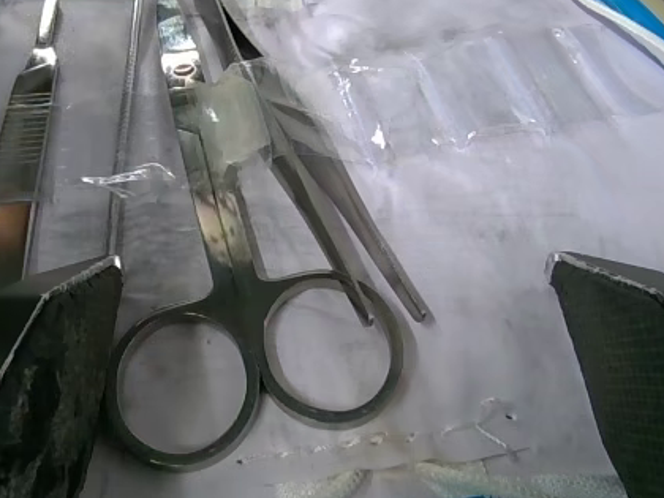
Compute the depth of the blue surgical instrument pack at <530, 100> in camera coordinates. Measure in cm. Approximately 13.7 cm.
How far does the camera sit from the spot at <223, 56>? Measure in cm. Depth: 14.4 cm.
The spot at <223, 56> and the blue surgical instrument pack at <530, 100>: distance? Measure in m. About 0.070 m, straight-line.
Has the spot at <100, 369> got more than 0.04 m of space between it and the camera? yes
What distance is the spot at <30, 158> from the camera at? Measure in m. It's about 0.120 m away.
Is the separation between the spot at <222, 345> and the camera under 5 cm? no
